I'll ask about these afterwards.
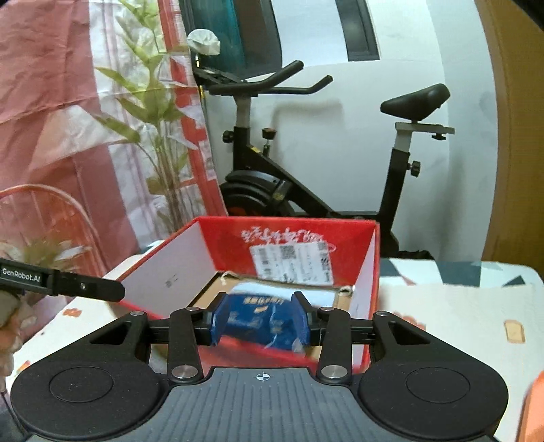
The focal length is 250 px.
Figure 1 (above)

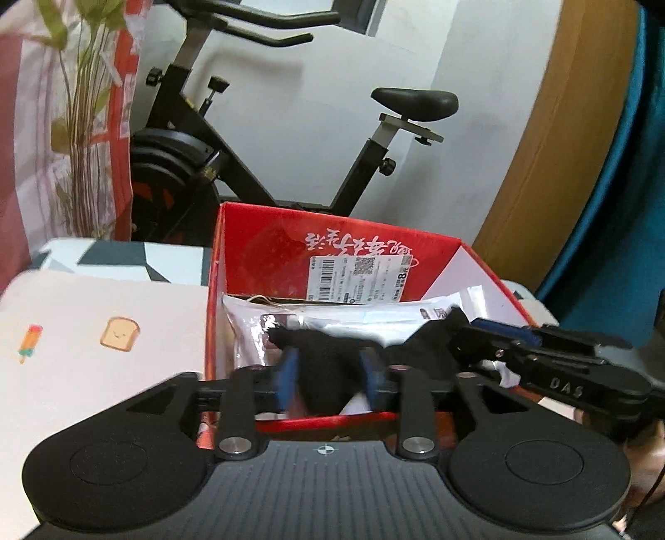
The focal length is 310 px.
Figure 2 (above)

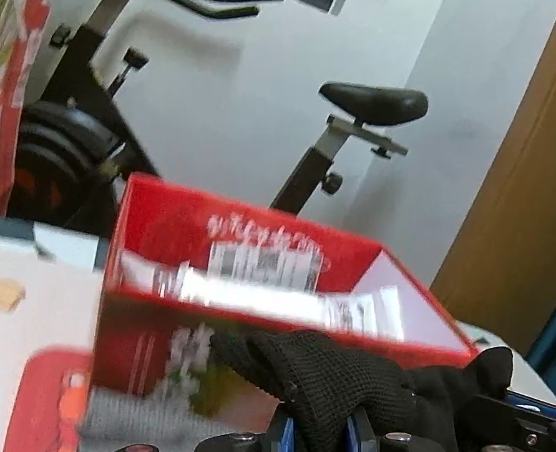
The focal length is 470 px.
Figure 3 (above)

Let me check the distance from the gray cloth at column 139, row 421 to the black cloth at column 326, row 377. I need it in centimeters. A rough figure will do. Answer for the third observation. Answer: 19
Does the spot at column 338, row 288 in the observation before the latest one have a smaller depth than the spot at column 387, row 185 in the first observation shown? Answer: Yes
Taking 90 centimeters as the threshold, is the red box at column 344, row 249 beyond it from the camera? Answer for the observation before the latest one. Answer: No
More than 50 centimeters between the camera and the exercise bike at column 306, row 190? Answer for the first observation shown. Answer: Yes
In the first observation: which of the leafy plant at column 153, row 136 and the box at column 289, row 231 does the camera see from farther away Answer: leafy plant
